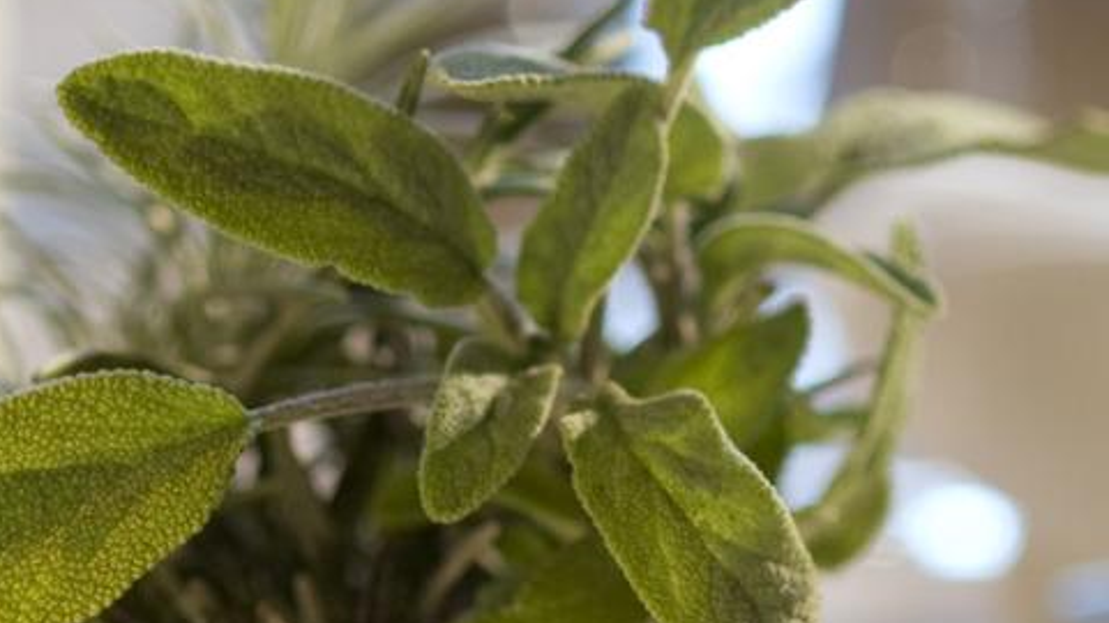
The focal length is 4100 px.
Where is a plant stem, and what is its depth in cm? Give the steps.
Pixel: (344, 402)
Edge pixels: (252, 418), (436, 384)
Apparent size = √((436 − 252)² + (418 − 384)²) = 187 px
True size ≈ 2.0 cm
Distance from the camera = focal length × true size ÷ apparent size = 4100 × 2.0 ÷ 187 = 43.9 cm
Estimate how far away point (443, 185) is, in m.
0.458
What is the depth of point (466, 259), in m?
0.460
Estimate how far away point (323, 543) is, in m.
0.514
